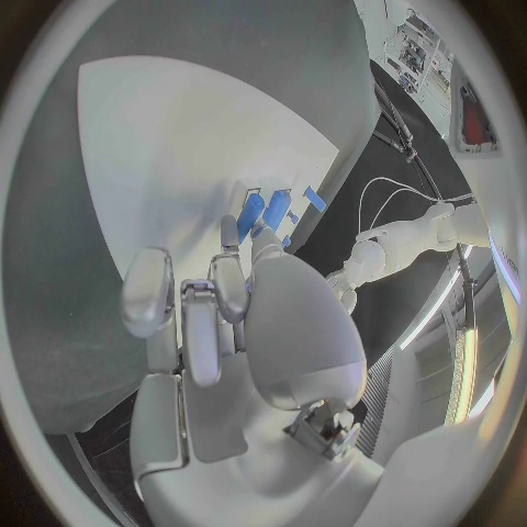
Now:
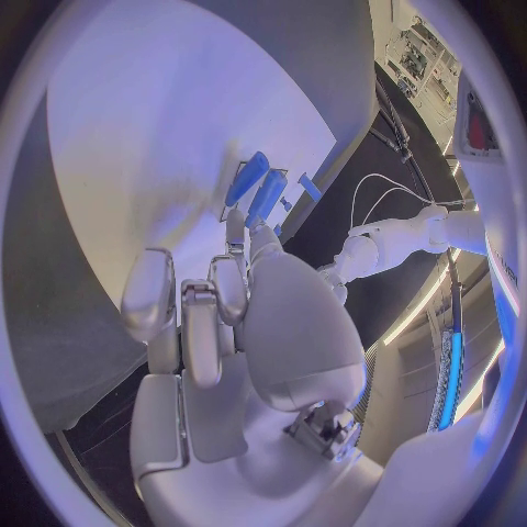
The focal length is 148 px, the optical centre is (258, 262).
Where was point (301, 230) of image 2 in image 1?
[310, 239]
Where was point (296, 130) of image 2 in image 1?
[297, 150]
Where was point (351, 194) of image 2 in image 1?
[357, 200]
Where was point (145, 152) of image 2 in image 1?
[166, 189]
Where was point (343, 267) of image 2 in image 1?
[351, 272]
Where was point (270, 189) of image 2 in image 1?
[276, 207]
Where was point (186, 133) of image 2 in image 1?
[199, 170]
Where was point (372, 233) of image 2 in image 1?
[379, 237]
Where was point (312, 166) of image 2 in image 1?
[316, 179]
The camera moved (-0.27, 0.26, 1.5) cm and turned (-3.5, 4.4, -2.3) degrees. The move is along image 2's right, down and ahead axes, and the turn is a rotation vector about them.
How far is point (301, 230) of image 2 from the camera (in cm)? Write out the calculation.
Same point in image 1: (310, 239)
Lens distortion: small
Without the rotation = (310, 239) rotated by (3.5, -4.4, 2.3) degrees = (299, 232)
Disparity in x = 299 - 301 = -2 px, too small to triangulate
Depth ≈ 81.2 cm
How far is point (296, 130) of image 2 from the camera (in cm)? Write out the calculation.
Same point in image 1: (297, 150)
Lens distortion: too large to triangulate
Depth ≈ 13.7 cm
